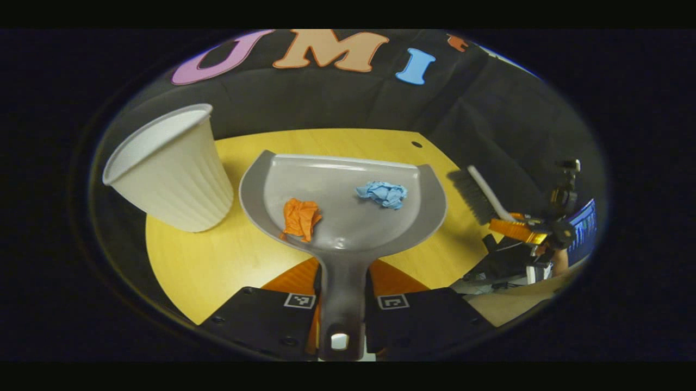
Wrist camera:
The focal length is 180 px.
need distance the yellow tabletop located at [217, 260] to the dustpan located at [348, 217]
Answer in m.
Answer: 0.217m.
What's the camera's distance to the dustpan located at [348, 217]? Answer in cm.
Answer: 17.3cm.
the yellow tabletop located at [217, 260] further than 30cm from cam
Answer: No.
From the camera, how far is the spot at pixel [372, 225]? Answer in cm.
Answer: 16.8cm.
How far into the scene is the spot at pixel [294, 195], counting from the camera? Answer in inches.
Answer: 7.1in.
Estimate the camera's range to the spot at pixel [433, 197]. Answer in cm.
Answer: 16.3cm.
